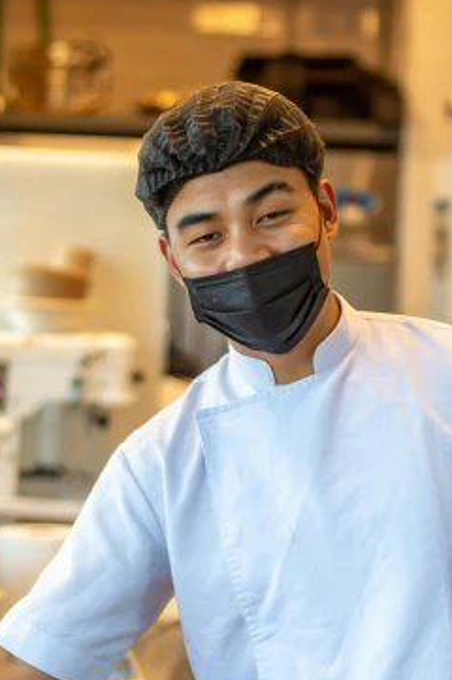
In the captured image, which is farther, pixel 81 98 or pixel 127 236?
pixel 81 98

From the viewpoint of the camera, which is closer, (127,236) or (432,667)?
(432,667)

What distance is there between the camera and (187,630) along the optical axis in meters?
1.65

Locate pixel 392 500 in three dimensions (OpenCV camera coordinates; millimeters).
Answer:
(166, 159, 1573)

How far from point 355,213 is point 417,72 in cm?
57

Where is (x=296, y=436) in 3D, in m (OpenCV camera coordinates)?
(0.07, 0.10, 1.62)

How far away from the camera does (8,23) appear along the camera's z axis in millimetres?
6597

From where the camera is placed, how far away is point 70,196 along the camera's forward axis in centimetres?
366

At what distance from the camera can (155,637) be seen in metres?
2.44

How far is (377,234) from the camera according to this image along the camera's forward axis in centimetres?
619

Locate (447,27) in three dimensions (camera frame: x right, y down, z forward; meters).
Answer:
(0.81, -1.15, 5.87)

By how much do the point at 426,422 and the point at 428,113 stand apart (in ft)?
14.3

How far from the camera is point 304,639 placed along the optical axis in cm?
157

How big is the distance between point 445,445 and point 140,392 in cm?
203

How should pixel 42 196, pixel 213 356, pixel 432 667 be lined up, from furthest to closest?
pixel 213 356 > pixel 42 196 > pixel 432 667

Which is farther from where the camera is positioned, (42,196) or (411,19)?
(411,19)

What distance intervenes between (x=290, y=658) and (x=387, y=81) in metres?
4.59

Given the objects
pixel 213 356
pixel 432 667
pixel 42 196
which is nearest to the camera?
pixel 432 667

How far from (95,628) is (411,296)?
444cm

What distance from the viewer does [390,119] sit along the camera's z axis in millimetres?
5910

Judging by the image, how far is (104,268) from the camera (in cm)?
370

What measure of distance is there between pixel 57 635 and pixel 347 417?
367mm

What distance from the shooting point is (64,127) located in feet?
19.3
